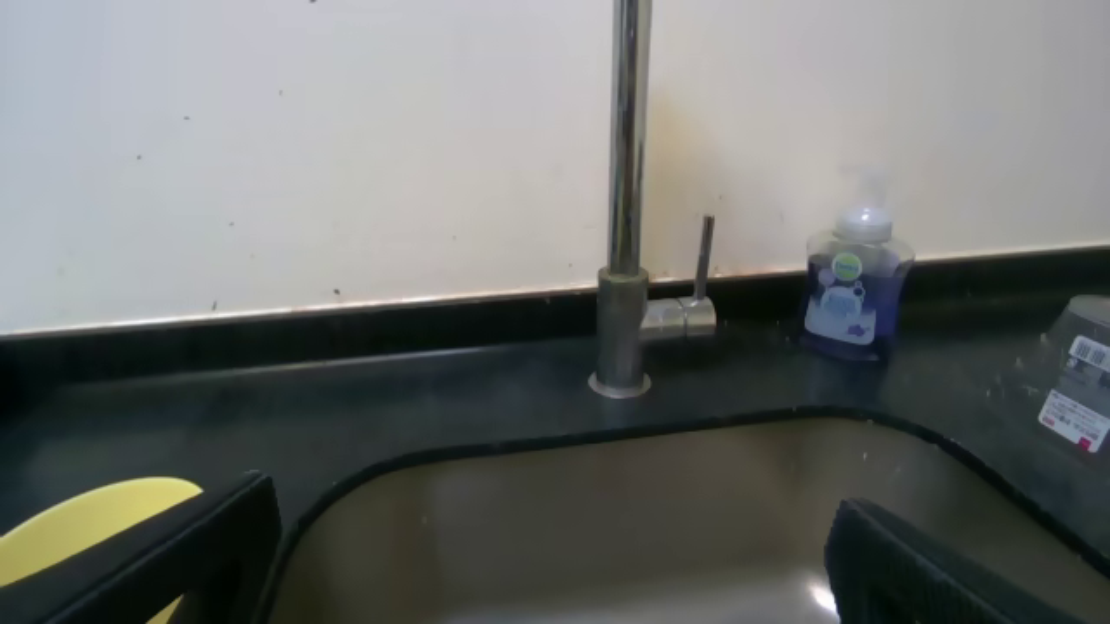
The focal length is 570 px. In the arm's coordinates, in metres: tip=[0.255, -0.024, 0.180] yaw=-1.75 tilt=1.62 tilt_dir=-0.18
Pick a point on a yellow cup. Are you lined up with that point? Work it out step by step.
Yellow cup: at (82, 520)
Where the gripper would land if it went straight down: below the image
Offset right in the image ~ -0.198 m
Offset up in the image ~ 0.092 m
Image right, in the arm's axes = (cos(yaw), sin(yaw)) = (cos(-1.75), sin(-1.75)) = (-0.178, -0.984)
Image up, in the arm's axes = (-sin(yaw), cos(yaw)) = (0.984, -0.178)
Move = offset right * image right + offset up * image up = -0.198 * (-0.178, -0.984) + 0.092 * (0.984, -0.178) = (0.126, 0.178) m
Goal = tip + move = (0.255, -0.024) + (0.126, 0.178) = (0.381, 0.154) m
Distance to move = sqrt(0.126**2 + 0.178**2) = 0.218 m
Lined up (within 0.02 m)? 0.218 >= 0.02, so no
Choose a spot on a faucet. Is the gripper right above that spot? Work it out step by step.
Faucet: at (637, 319)
Where the gripper would land if it went straight down: below the image
Offset right in the image ~ 0.046 m
Offset up in the image ~ 0.294 m
Image right, in the arm's axes = (cos(yaw), sin(yaw)) = (cos(-1.75), sin(-1.75)) = (-0.178, -0.984)
Image up, in the arm's axes = (-sin(yaw), cos(yaw)) = (0.984, -0.178)
Move = offset right * image right + offset up * image up = 0.046 * (-0.178, -0.984) + 0.294 * (0.984, -0.178) = (0.281, -0.098) m
Goal = tip + move = (0.255, -0.024) + (0.281, -0.098) = (0.536, -0.122) m
Distance to move = sqrt(0.281**2 + (-0.098)**2) = 0.298 m
Lined up (within 0.02 m)? 0.298 >= 0.02, so no
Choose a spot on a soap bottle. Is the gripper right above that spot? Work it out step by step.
Soap bottle: at (861, 260)
Where the gripper would land if it went straight down: below the image
Offset right in the image ~ 0.233 m
Offset up in the image ~ 0.358 m
Image right, in the arm's axes = (cos(yaw), sin(yaw)) = (cos(-1.75), sin(-1.75)) = (-0.178, -0.984)
Image up, in the arm's axes = (-sin(yaw), cos(yaw)) = (0.984, -0.178)
Move = offset right * image right + offset up * image up = 0.233 * (-0.178, -0.984) + 0.358 * (0.984, -0.178) = (0.311, -0.293) m
Goal = tip + move = (0.255, -0.024) + (0.311, -0.293) = (0.566, -0.317) m
Distance to move = sqrt(0.311**2 + (-0.293)**2) = 0.427 m
Lined up (within 0.02 m)? 0.427 >= 0.02, so no
